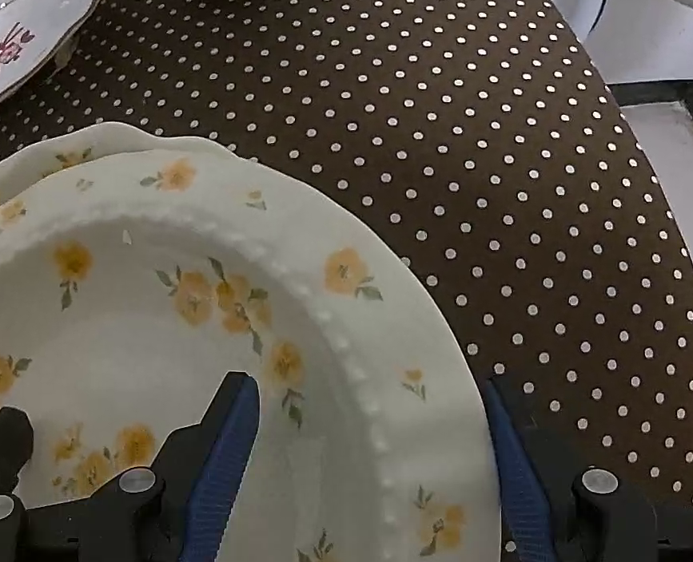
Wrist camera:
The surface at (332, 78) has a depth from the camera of 7.8 in.
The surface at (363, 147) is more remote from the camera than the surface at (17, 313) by 2.1 in.
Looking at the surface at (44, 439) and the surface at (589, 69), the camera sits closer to the surface at (44, 439).
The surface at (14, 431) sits 4.8 in from the camera.
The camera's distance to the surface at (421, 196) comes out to 6.9 in.
